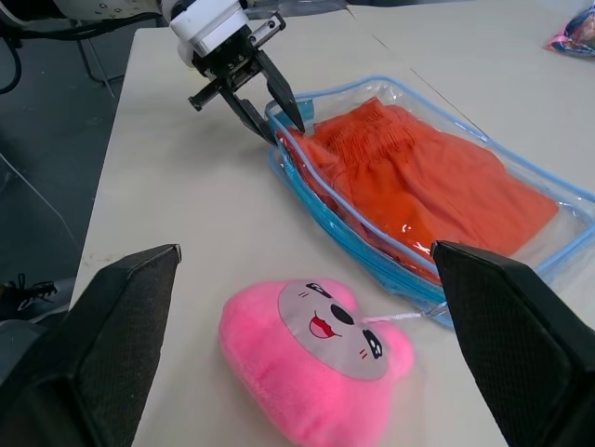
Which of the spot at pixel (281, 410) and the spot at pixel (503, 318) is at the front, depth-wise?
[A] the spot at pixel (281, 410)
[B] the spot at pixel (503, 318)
[B] the spot at pixel (503, 318)
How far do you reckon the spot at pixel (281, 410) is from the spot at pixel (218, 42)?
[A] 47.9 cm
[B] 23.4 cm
[B] 23.4 cm
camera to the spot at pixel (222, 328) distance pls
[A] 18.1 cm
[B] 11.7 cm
[A] 18.1 cm
